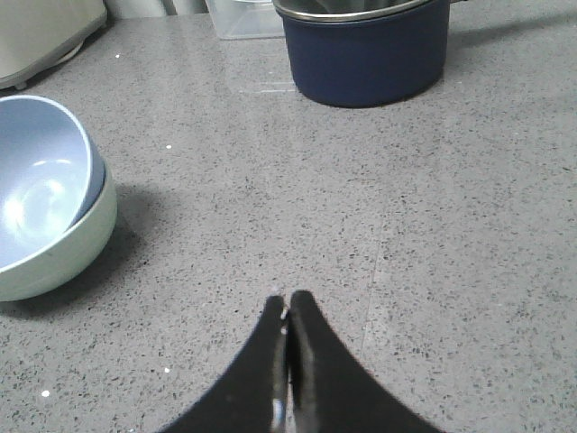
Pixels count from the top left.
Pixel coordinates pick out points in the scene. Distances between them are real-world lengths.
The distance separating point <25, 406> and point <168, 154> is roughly two hundred thirty-four millimetres.
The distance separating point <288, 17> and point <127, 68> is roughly two hundred eighty-four millimetres.
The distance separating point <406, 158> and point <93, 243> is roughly two hundred forty millimetres.
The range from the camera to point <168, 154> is four hundred nineteen millimetres.
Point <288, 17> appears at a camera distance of three hundred eighty-eight millimetres.
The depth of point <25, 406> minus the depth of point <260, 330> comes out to one hundred sixty-four millimetres.
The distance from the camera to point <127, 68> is five hundred eighty-one millimetres.
